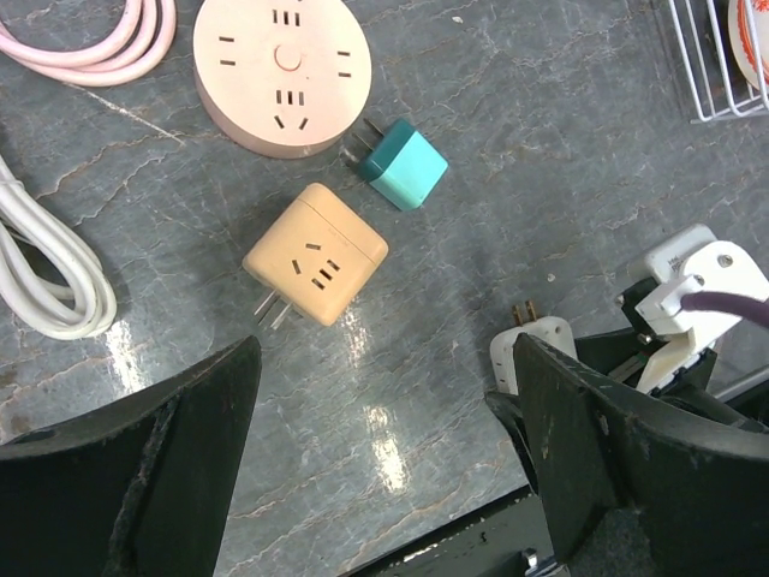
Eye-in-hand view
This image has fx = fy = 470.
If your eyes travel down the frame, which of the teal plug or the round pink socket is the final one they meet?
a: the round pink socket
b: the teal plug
b
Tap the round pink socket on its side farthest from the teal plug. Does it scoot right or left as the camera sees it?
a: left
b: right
b
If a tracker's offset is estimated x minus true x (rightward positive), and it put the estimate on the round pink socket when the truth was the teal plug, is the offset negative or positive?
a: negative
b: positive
a
